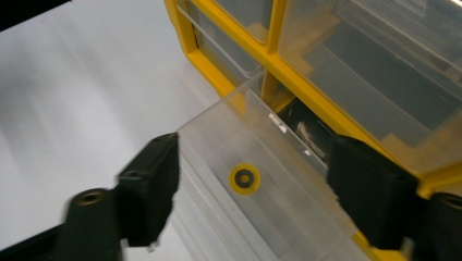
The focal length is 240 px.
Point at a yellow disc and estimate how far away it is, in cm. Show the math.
Position in the image: (244, 175)
Edge pixels: (244, 163), (244, 194)
Size in pixels = 194 - 163 = 31 px
True size: about 2.9 cm
Distance from the camera = focal length * true size / size in pixels = 240 * 2.9 / 31 = 22.5 cm
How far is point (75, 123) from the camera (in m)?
0.289
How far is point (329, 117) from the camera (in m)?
0.152
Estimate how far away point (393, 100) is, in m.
0.113
